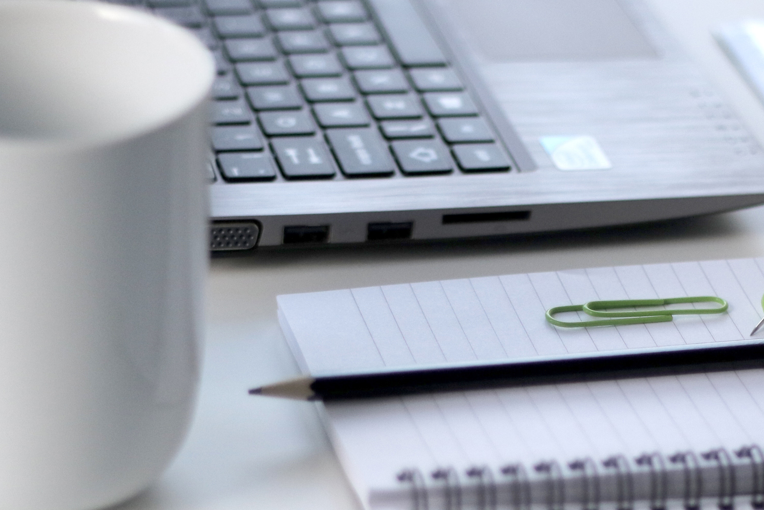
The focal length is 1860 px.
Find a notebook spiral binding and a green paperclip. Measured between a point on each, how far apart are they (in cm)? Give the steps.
Notebook spiral binding: at (664, 474), depth: about 44.8 cm
Green paperclip: at (631, 314), depth: about 50.3 cm
Difference in the image plane: about 3.8 cm
Depth difference = 50.3 - 44.8 = 5.5 cm
Distance = sqrt(difference in the image plane^2 + depth difference^2) = sqrt(3.8^2 + 5.5^2) = 6.7 cm
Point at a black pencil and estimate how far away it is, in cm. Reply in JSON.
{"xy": [602, 367], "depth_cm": 47.2}
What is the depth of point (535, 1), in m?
0.662
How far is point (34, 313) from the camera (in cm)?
38.2
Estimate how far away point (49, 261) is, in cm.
37.6
